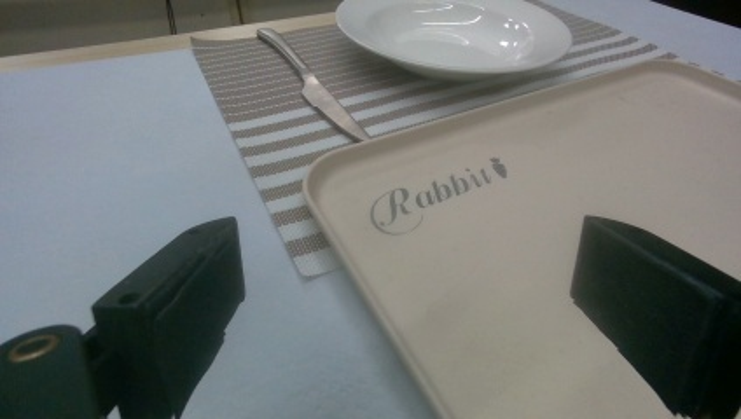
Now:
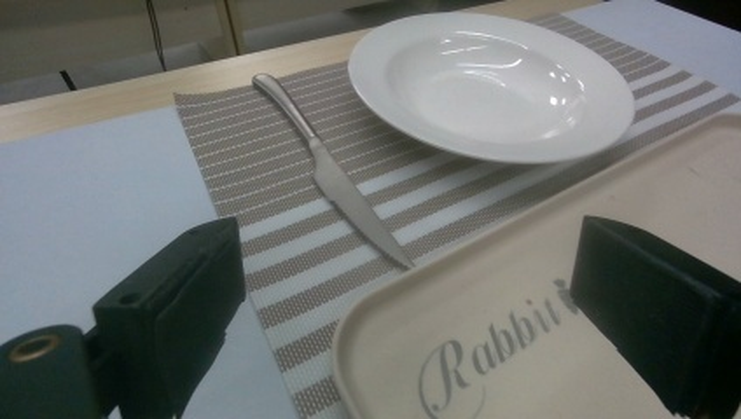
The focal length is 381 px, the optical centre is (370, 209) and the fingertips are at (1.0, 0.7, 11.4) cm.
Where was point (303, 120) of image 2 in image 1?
[297, 59]
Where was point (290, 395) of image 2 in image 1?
[270, 213]
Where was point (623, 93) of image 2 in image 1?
[563, 32]
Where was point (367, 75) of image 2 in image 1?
[353, 22]
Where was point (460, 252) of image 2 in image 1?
[414, 133]
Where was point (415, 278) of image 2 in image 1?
[375, 147]
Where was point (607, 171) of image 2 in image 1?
[546, 90]
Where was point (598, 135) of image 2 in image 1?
[539, 58]
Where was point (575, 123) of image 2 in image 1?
[522, 55]
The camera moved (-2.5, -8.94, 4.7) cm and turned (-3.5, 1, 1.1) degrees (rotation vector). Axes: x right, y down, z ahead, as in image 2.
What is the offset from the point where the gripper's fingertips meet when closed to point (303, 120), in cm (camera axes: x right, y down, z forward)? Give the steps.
Same point in image 1: (297, 59)
Lens distortion: small
Corrected for the turn = (297, 59) rotated by (3.5, -1, -1.1) degrees = (285, 32)
Parallax in y = 32 - 120 = -88 px
Pixels from centre = 32 - 209 = -177 px
Depth = (focal length * move down - pixels from centre * move ahead) / parallax = (381 * (-8.94) - (-177) * 4.7) / (-88) = (-3406.14 - (-831.9)) / (-88) = -2574.24 / (-88) = 29.3 cm
Right of the camera = (x - centre x) * depth / focal length = (303 - 370) * 29.3 / 381 = -5.2 cm
Down from the camera = (y - centre y) * depth / focal length = (120 - 209) * 29.3 / 381 = -6.8 cm
From the fingertips = (right, down, depth) - fingertips = (-5.2, -6.8, 29.3) - (1.0, 0.7, 11.4) = (-6.2, -7.5, 17.9) cm
Between the fingers? no
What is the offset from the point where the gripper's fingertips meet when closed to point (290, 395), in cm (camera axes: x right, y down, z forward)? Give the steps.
Same point in image 1: (270, 213)
Lens distortion: small
Corrected for the turn = (270, 213) rotated by (3.5, -1, -1.1) degrees = (263, 192)
Parallax in y = 192 - 395 = -203 px
Pixels from centre = 192 - 209 = -17 px
Depth = (focal length * move down - pixels from centre * move ahead) / parallax = (381 * (-8.94) - (-17) * 4.7) / (-203) = (-3406.14 - (-79.9)) / (-203) = -3326.24 / (-203) = 16.4 cm
Right of the camera = (x - centre x) * depth / focal length = (290 - 370) * 16.4 / 381 = -3.4 cm
Down from the camera = (y - centre y) * depth / focal length = (395 - 209) * 16.4 / 381 = 8.0 cm
From the fingertips = (right, down, depth) - fingertips = (-3.4, 8.0, 16.4) - (1.0, 0.7, 11.4) = (-4.4, 7.3, 5.0) cm
Between the fingers? no
